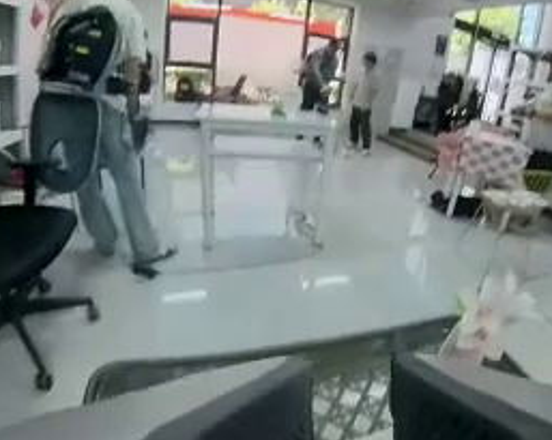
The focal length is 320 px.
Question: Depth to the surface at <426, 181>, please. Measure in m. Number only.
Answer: 3.70

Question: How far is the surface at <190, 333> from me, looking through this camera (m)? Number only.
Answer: 1.39

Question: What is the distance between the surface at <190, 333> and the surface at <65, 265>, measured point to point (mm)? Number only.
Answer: 914

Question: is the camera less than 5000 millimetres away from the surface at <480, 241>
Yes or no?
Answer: yes

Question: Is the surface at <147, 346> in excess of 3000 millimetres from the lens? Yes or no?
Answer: no

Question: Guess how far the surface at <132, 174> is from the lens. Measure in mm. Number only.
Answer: 1634

